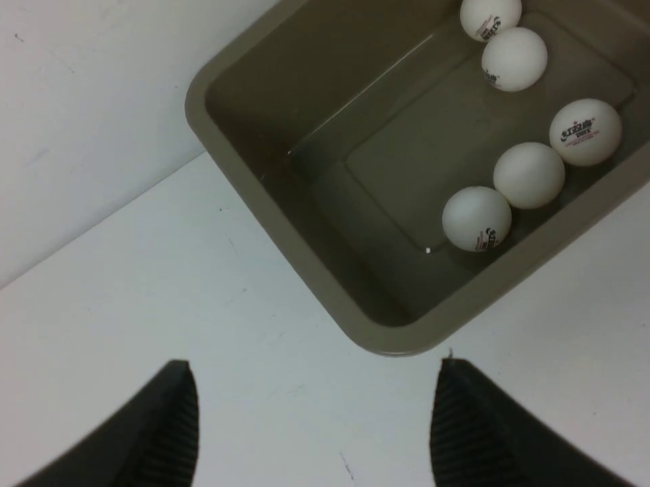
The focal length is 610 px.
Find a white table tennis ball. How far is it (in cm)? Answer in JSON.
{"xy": [477, 214], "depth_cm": 35.6}
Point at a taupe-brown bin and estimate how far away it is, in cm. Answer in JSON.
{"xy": [350, 117], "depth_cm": 43.7}
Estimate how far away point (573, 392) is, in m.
0.34
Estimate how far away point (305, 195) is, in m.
0.42
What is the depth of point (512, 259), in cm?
28.6
